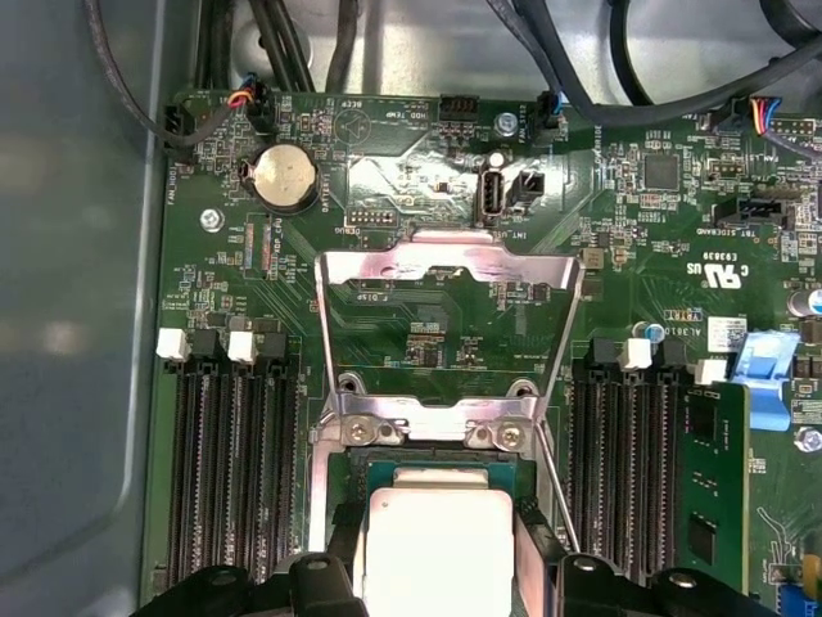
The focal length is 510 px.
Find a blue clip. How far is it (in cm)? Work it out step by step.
Position in the image: (766, 354)
Edge pixels: (757, 429), (768, 330)
Apparent span = √((768 - 757)² + (429 - 330)²) = 100 px
Actual span ≈ 3.1 cm
Depth = focal length · actual span / apparent span = 510 · 3.1 / 100 = 15.8 cm
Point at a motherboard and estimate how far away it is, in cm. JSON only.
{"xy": [689, 221], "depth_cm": 16.6}
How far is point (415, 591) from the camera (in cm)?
14.2
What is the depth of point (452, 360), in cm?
16.3
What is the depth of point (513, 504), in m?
0.150
